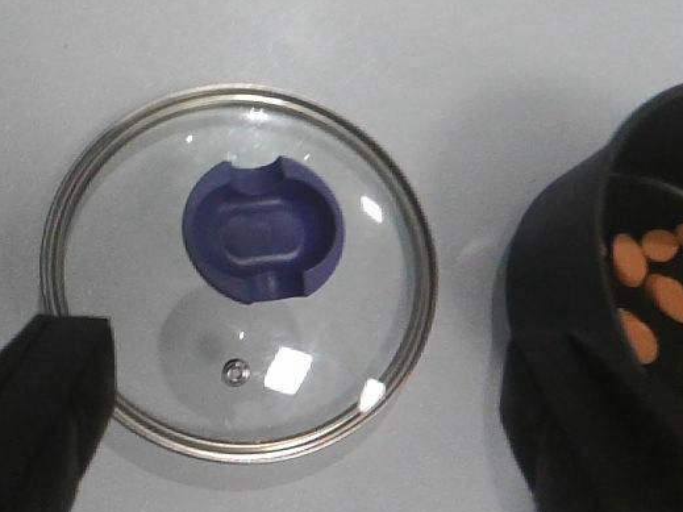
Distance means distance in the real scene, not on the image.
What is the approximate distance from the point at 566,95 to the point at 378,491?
0.23m

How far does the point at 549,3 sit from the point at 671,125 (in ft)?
0.41

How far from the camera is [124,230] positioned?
28.6 centimetres

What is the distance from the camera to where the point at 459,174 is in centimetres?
33.1

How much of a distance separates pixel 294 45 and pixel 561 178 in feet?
0.49

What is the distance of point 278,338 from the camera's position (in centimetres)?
28.9

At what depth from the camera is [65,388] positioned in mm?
87

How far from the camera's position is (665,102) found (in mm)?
261

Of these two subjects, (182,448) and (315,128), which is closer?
(182,448)

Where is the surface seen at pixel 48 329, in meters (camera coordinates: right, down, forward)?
(-0.045, 0.011, 0.099)

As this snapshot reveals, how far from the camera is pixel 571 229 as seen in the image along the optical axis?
25.8 cm

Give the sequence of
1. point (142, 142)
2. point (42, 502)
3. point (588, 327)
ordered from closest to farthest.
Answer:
point (42, 502), point (588, 327), point (142, 142)

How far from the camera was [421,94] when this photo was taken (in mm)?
339

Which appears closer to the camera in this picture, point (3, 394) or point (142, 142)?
point (3, 394)

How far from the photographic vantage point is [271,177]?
0.25m

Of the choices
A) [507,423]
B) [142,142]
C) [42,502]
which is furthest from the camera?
[142,142]

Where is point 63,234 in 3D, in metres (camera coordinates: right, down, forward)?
(-0.119, -0.009, 0.274)

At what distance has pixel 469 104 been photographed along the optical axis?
34.4 centimetres

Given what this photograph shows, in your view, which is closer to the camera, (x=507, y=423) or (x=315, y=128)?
(x=507, y=423)

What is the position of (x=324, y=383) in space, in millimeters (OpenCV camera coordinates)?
(-8, 56, 288)

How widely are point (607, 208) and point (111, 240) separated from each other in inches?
9.65

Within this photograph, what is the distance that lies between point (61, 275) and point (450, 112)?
20.7cm

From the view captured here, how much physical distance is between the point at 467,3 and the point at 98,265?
0.804ft
